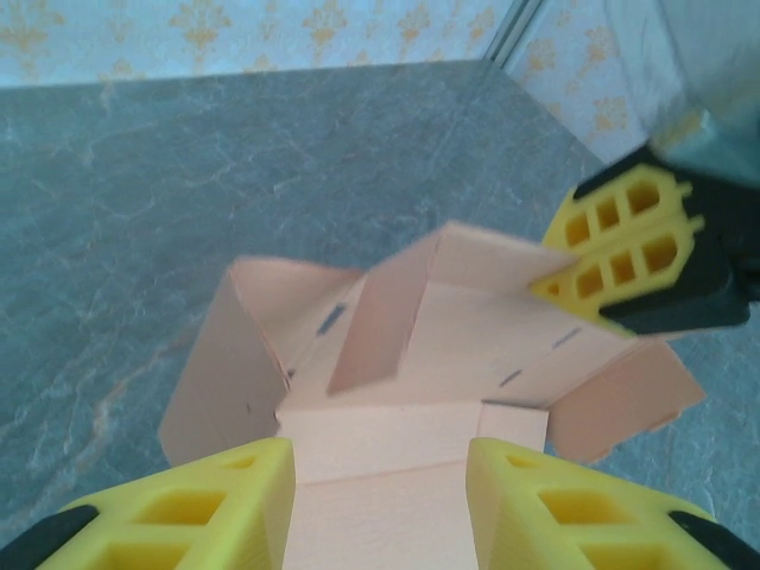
Operator: From this vantage point, how far off is the paper box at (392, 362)? A rough figure will do.
Robot: Looks like 11cm.
